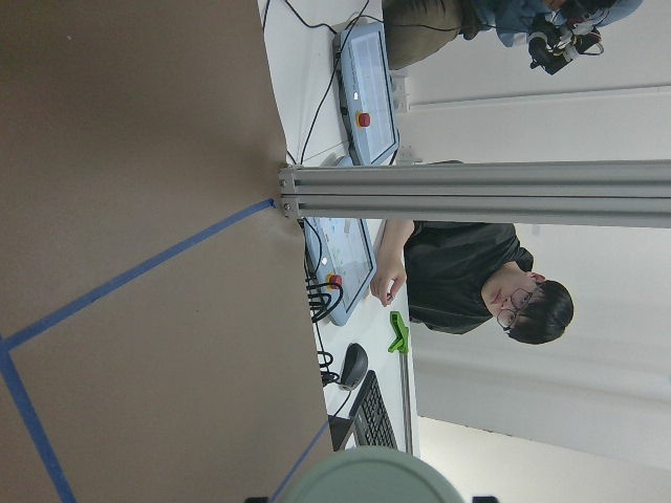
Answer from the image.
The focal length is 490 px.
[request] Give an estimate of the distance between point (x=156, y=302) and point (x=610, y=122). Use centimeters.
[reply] 227.8 cm
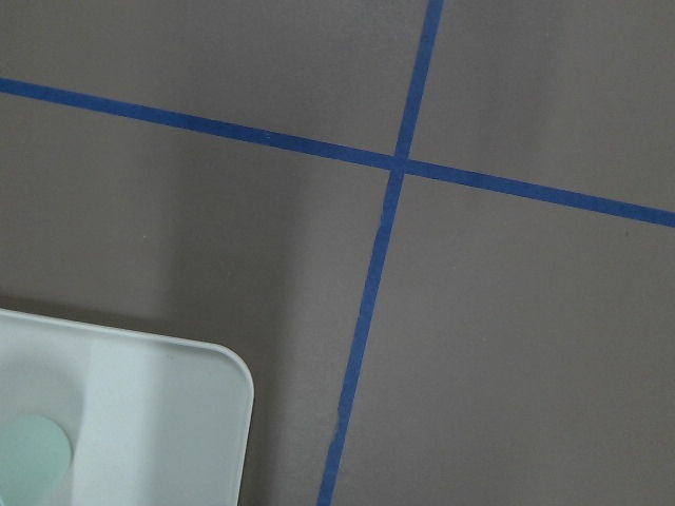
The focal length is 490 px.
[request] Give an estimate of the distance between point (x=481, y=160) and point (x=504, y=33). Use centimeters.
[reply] 8.6 cm
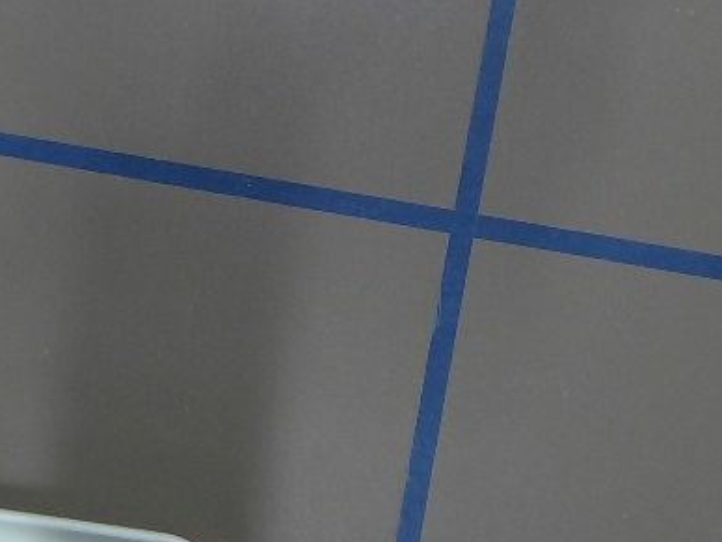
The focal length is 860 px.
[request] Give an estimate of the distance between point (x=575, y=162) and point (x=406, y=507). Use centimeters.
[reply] 16.2 cm
